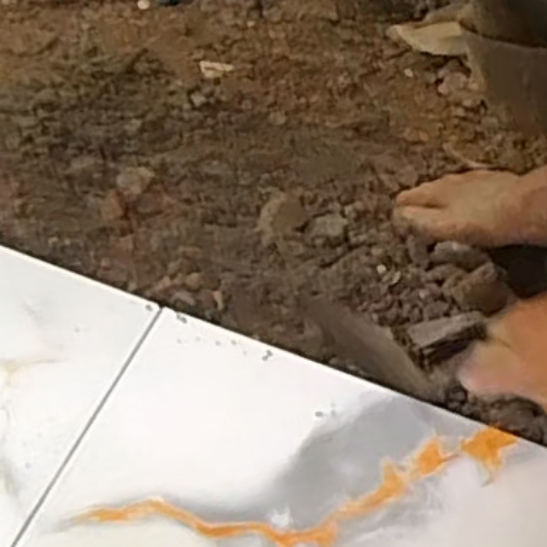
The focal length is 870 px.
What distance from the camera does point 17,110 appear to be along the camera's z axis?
0.848 metres

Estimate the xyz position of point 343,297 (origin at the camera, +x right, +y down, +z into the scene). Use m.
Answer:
(0.058, 0.020, 0.725)

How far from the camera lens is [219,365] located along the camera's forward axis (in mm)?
657

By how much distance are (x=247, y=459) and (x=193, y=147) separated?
324 mm

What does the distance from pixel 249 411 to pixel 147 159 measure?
281 mm

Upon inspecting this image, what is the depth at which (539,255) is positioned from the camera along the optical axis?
738mm

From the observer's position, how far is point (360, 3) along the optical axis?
3.102 feet

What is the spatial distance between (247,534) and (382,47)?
533 millimetres

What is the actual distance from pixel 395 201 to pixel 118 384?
0.307 meters

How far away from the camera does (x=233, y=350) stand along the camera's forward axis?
2.180ft

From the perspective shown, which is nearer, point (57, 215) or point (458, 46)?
point (57, 215)

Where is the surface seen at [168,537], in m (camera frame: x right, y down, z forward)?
(-0.068, 0.171, 0.586)

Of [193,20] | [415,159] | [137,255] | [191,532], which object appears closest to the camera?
[191,532]

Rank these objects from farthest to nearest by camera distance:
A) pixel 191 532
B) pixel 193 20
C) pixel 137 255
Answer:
1. pixel 193 20
2. pixel 137 255
3. pixel 191 532

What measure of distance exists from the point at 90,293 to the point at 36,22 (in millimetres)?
389

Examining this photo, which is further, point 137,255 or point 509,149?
point 509,149

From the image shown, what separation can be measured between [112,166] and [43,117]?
99 mm

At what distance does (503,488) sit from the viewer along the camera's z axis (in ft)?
1.936

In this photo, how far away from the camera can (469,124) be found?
33.44 inches

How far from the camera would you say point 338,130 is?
0.839m

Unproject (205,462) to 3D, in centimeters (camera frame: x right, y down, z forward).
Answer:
(-4.7, 13.0, 61.9)

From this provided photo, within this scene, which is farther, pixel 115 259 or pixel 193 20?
pixel 193 20

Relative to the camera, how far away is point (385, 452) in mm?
612
